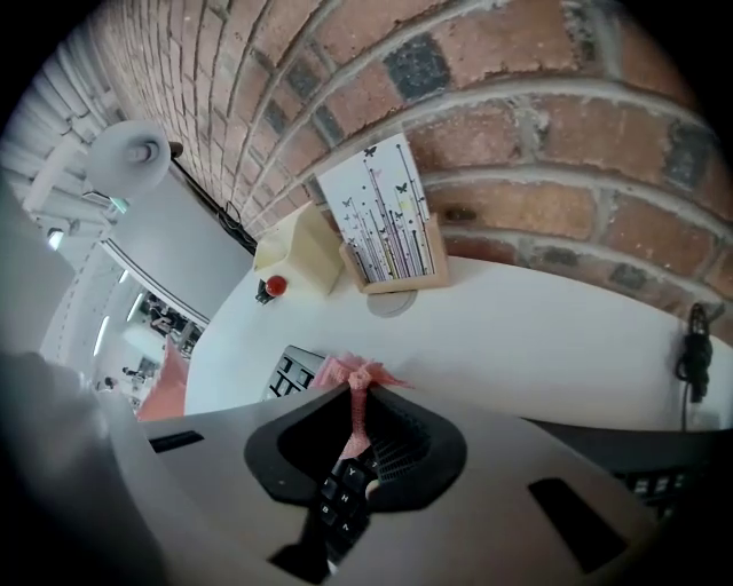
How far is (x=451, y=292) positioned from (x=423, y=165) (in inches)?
4.67

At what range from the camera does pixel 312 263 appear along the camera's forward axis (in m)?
0.222

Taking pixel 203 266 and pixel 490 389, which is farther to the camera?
pixel 203 266

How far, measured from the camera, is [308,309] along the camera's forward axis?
25.3 cm

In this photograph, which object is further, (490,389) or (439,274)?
(439,274)

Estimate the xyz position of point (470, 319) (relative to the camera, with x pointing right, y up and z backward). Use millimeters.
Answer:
(90, -20, -129)

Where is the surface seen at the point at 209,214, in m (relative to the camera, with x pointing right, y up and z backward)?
(-0.874, 0.469, -0.743)

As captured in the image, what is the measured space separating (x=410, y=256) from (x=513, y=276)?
0.099 metres

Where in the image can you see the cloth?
[355,372]

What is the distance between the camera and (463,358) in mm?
116

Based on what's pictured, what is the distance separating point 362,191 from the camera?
0.469 ft

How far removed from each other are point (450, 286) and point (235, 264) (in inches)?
45.26

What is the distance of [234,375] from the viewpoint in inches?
10.50

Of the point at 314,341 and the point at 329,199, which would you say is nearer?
the point at 329,199

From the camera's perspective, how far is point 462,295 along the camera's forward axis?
14.5cm

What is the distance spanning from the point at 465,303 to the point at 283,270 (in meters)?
0.214

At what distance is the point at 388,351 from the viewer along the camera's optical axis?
0.152m

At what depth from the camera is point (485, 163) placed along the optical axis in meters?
0.094
